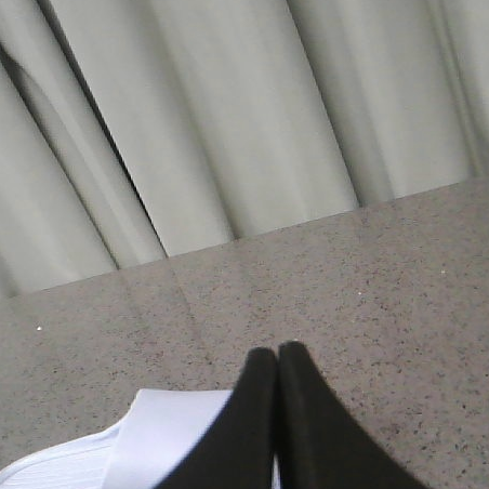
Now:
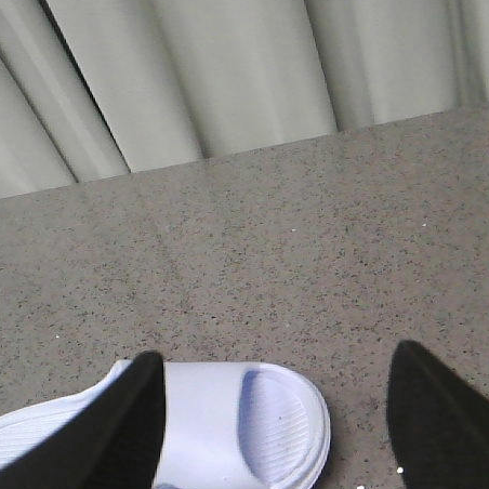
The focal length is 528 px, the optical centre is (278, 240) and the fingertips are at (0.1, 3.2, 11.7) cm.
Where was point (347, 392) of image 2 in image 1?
[368, 420]
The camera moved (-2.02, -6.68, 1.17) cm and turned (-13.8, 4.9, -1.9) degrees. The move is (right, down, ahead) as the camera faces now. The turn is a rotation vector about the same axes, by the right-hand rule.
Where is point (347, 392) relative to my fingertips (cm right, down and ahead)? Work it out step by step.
Same point in image 1: (368, 420)
Lens distortion: small
Corrected for the turn = (368, 420) rotated by (13.8, -4.9, 1.9) degrees = (315, 287)
Disparity in y = 287 − 392 = -105 px
Pixels from centre = 287 − 240 = 47 px
Depth = (focal length × move down − pixels from centre × move ahead) / disparity = (528 × (-6.68) − 47 × 1.17) / (-105) = (-3527.04 − 54.99) / (-105) = -3582.03 / (-105) = 34.1 cm
Right of the camera = (x − centre x) × depth / focal length = (347 − 278) × 34.1 / 528 = 4.5 cm
Down from the camera = (y − centre y) × depth / focal length = (392 − 240) × 34.1 / 528 = 9.8 cm
Offset = (right, down, depth) − fingertips = (4.5, 9.8, 34.1) − (0.1, 3.2, 11.7) = (4.4, 6.6, 22.4) cm
If I closed now, would that point be between the fingertips? no
